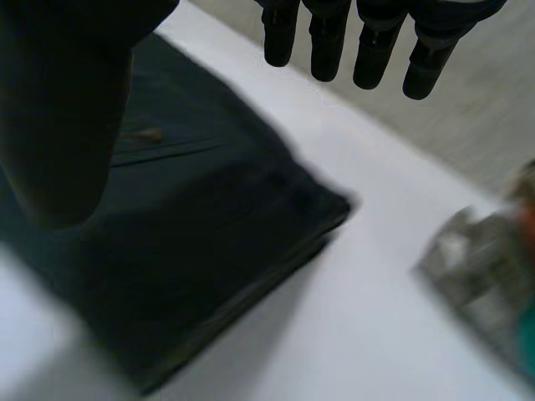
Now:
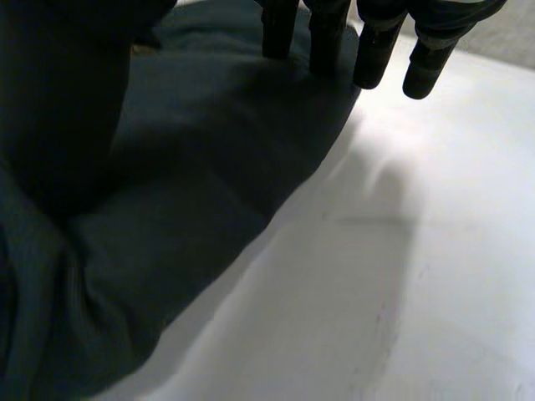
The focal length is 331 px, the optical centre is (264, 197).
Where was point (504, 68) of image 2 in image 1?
[358, 117]
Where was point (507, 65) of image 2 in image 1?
[363, 116]
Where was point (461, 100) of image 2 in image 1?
[307, 138]
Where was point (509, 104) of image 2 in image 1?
[343, 147]
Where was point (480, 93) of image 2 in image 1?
[326, 134]
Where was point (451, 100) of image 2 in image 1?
[300, 136]
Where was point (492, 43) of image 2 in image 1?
[355, 95]
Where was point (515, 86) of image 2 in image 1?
[356, 134]
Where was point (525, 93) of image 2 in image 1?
[360, 141]
